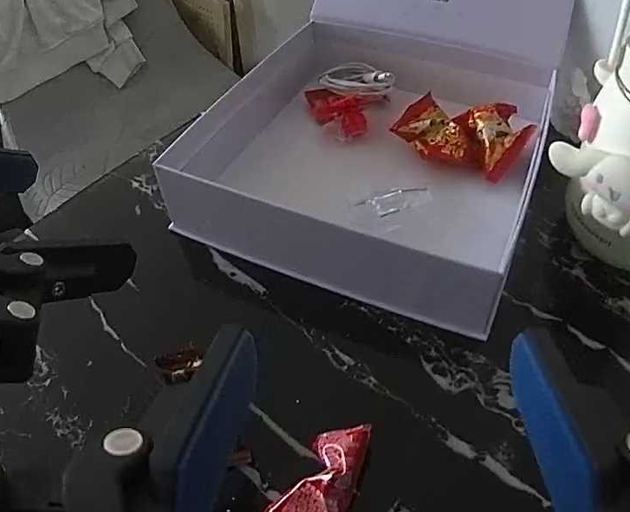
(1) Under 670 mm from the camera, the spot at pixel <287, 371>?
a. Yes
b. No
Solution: a
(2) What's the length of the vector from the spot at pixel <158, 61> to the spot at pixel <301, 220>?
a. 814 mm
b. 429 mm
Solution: a
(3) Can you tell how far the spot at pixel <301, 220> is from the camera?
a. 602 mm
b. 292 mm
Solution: b
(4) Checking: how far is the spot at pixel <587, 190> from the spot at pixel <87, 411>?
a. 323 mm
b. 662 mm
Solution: a
